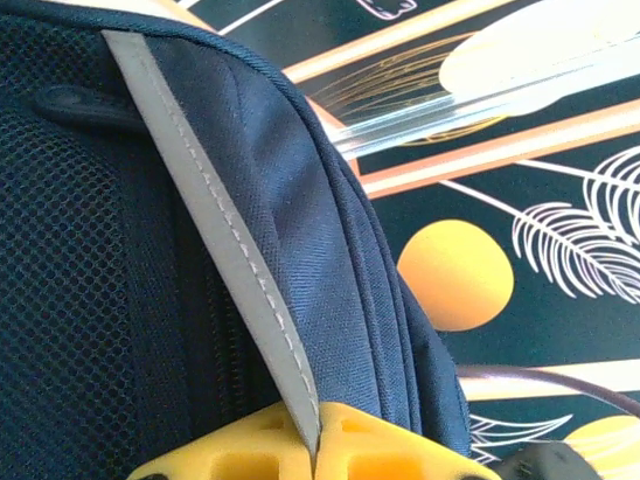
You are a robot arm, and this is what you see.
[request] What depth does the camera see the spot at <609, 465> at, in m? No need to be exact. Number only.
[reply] 0.65
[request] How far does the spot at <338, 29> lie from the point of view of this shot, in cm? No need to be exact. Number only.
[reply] 48
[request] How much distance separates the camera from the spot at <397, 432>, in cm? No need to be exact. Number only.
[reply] 8
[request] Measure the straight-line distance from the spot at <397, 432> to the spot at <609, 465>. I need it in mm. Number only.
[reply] 756
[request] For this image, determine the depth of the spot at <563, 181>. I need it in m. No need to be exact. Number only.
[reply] 0.69
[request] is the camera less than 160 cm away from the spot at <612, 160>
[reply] yes
